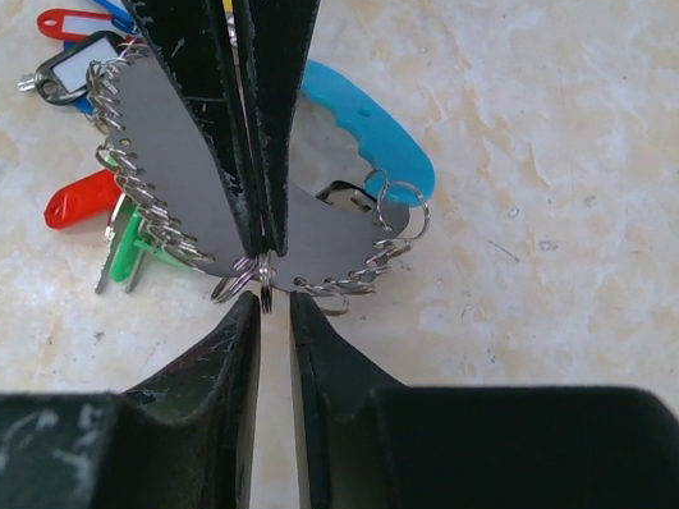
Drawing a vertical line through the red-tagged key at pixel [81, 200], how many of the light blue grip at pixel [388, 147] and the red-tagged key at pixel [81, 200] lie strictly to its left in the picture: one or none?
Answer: none
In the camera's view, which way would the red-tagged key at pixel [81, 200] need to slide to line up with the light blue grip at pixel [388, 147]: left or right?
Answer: right
